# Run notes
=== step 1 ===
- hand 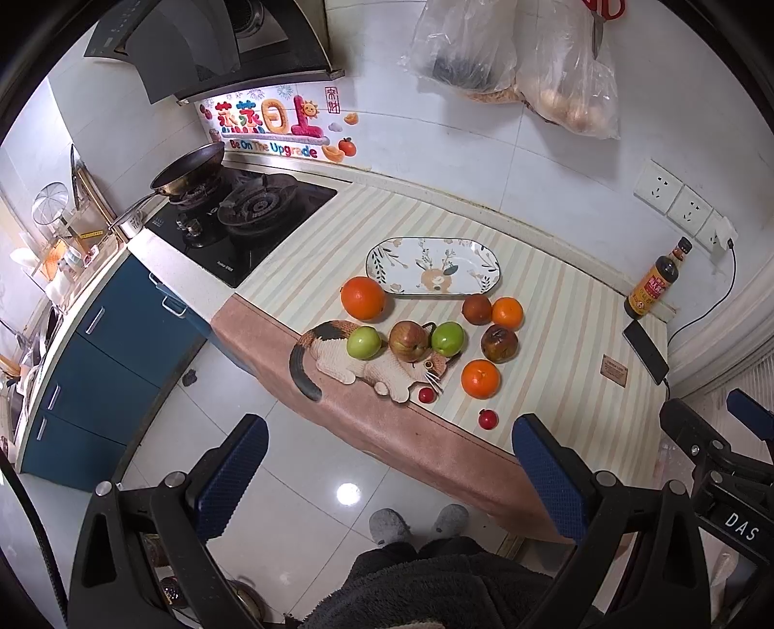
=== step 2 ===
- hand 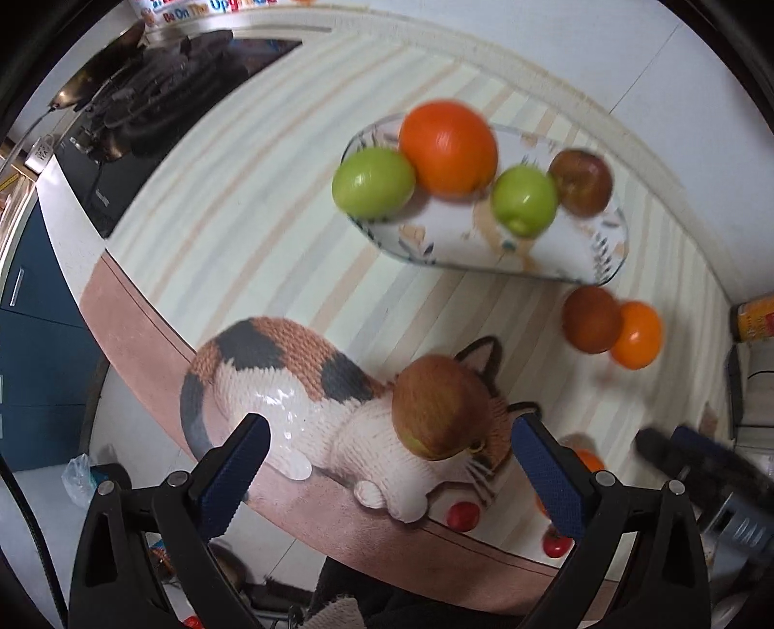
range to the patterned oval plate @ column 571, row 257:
228 mm
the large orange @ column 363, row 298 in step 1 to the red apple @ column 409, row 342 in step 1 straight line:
114 mm
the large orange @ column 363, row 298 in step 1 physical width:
86 mm
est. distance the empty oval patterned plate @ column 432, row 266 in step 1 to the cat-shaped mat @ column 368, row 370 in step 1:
262 mm
